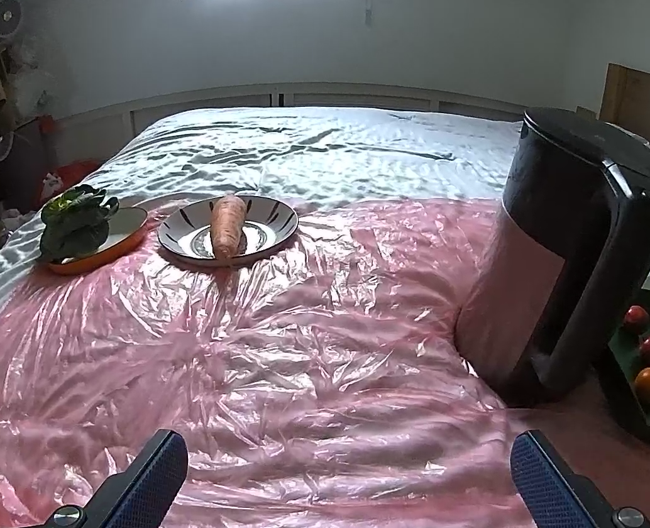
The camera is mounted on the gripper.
> What is the depth value of the pink plastic sheet at (281, 376)? Measure in mm.
Roughly 297 mm.
> closer one? the striped plate at (275, 225) / pixel (389, 363)
Pixel (389, 363) is nearer.
> Need depth of the orange plate at (127, 234) from the camera. Measure in mm.
The orange plate at (127, 234) sits about 496 mm away.
> what is distance of pixel (348, 148) to the camera
Measure in mm.
Roughly 900 mm from the viewpoint.
> Which has the lower depth value, pixel (261, 504) or pixel (202, 83)?
Pixel (261, 504), by the look of it.
